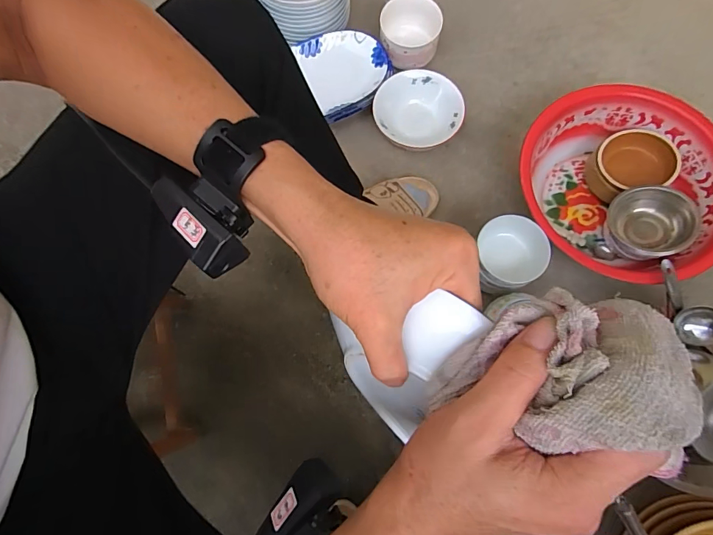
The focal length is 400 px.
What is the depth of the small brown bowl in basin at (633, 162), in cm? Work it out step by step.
Endpoints: (584, 177), (677, 148)
True span: about 18.8 cm
Span in the image = sqrt((677 - 584)^2 + (177 - 148)^2) = 97 px
Depth = focal length * true span / span in the image = 400 * 18.8 / 97 = 77.5 cm
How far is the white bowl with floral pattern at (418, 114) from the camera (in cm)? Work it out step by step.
Endpoints: (372, 109), (465, 109)
True span: about 19.2 cm
Span in the image = 465 - 372 = 93 px
Depth = focal length * true span / span in the image = 400 * 19.2 / 93 = 82.6 cm
